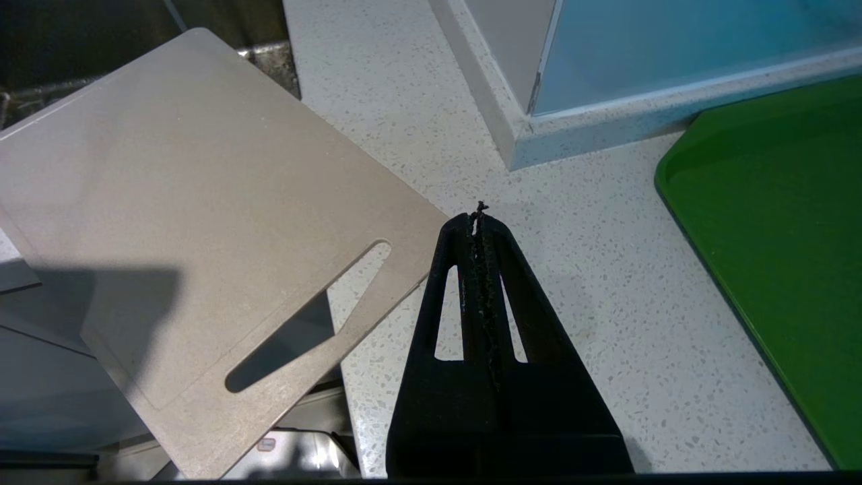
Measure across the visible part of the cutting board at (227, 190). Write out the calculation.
True span ≈ 24.8 cm
Endpoints: (81, 333), (311, 110)
Span in pixels = sqrt((311 - 81)^2 + (333 - 110)^2) = 320 px
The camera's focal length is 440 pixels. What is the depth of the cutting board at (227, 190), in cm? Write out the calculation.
Depth = focal length * true span / span in pixels = 440 * 24.8 / 320 = 34.1 cm
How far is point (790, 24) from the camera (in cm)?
33.0
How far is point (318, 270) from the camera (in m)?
0.326
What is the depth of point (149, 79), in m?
0.416
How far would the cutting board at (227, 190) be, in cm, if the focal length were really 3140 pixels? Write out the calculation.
Depth = focal length * true span / span in pixels = 3140 * 24.8 / 320 = 243.3 cm
